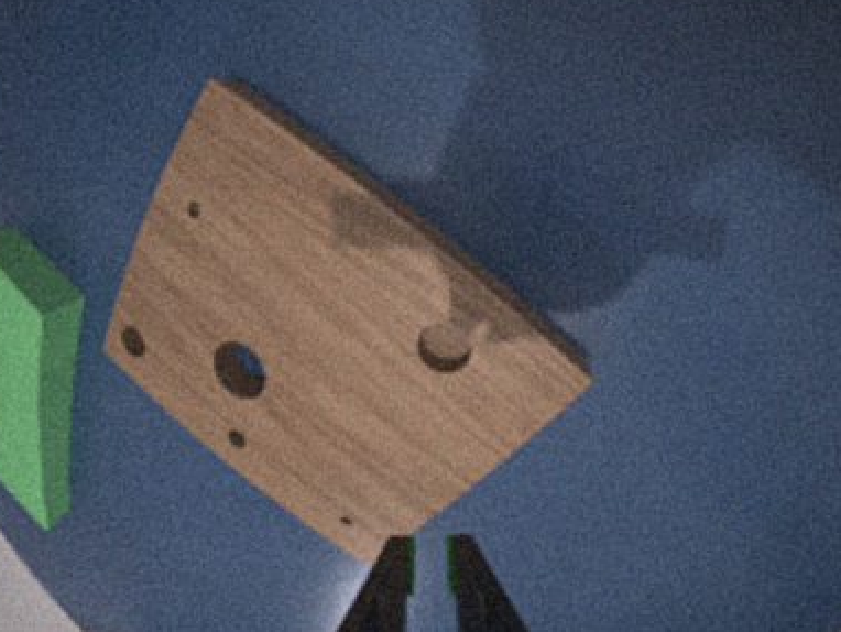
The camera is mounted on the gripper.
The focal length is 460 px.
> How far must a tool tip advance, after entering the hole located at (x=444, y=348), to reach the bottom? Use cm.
1.0
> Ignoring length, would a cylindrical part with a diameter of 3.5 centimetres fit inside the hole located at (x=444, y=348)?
no
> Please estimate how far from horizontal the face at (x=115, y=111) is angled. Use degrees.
0
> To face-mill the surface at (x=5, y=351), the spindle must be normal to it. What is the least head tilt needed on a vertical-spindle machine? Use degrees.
0
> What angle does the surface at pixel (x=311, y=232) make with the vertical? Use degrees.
90
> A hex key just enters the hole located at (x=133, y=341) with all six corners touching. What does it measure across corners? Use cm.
1.8
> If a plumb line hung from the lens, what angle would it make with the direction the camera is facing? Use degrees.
23
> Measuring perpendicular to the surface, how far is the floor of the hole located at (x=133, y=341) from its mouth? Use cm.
1.3
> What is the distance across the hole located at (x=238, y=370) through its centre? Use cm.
2.8
